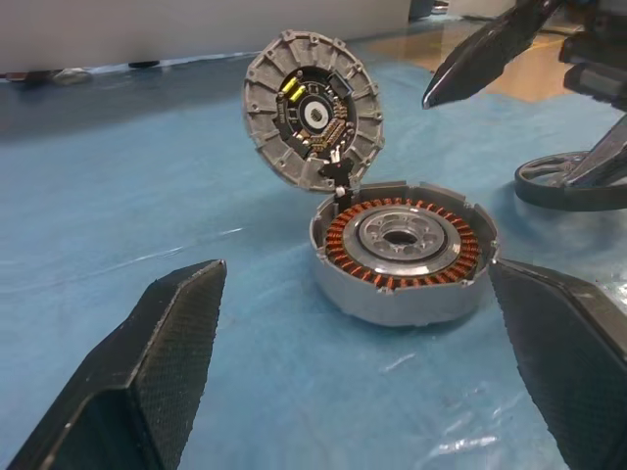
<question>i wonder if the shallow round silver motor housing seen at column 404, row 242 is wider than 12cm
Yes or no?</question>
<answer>No.</answer>
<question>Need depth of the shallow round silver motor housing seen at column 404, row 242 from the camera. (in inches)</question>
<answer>I'd say 7.6in.</answer>
